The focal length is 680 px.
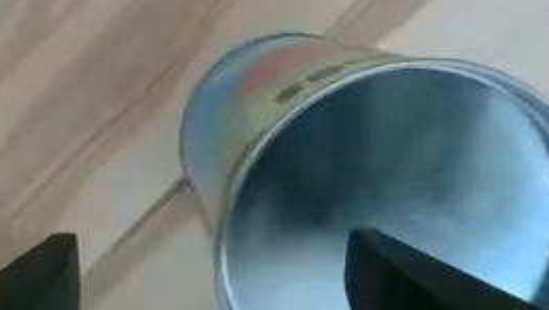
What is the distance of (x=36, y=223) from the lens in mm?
207

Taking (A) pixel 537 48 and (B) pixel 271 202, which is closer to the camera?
(B) pixel 271 202

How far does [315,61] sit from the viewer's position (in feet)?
0.510

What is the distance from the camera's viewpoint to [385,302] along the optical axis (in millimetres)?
96

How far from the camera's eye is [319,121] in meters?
0.142

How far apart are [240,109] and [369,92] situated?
29 millimetres

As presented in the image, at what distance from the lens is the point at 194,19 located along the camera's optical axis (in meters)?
0.201

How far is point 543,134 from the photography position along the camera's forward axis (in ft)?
0.486

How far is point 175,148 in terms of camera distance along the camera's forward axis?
21.1cm

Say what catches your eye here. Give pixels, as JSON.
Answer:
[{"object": "can", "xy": [396, 225]}]

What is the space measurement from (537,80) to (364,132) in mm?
108

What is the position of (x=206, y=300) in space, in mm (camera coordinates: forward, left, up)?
(226, 23, -49)

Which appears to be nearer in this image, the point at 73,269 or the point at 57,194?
the point at 73,269

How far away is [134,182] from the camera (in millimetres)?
210

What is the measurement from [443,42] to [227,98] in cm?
8.4

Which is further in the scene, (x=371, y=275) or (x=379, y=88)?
(x=379, y=88)

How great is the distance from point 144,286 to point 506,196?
0.119 meters

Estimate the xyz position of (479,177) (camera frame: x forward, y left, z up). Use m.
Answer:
(0.150, -0.041, -0.005)
